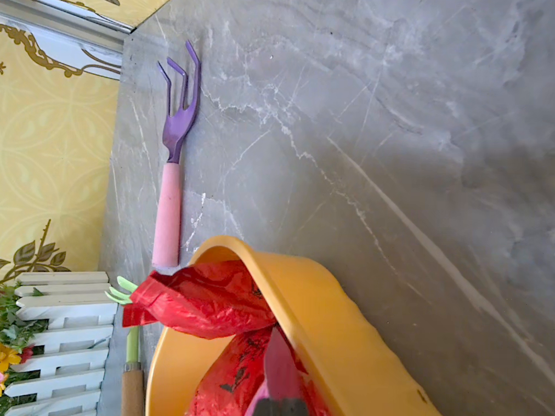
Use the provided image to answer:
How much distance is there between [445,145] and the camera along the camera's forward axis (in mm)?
170

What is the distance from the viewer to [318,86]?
0.794 ft

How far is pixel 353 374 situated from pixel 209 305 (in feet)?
0.23

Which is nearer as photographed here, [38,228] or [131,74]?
[131,74]

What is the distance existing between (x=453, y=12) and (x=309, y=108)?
0.320ft

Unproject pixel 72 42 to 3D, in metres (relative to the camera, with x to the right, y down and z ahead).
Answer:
(-0.361, -0.271, 0.643)

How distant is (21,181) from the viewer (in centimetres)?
61.6

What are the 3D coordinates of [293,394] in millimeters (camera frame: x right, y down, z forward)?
(5, 51, 109)

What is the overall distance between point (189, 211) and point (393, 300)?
243 mm

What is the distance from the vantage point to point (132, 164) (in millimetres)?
541

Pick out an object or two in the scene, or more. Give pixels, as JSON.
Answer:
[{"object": "pink tea bag", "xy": [278, 366]}]

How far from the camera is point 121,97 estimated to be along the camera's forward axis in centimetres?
61.9

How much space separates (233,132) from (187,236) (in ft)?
0.38

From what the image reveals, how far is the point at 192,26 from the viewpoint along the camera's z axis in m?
0.41

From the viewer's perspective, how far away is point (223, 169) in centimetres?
32.9

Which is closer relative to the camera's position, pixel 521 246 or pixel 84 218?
pixel 521 246

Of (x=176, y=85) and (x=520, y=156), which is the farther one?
(x=176, y=85)

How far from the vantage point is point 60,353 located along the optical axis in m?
0.51
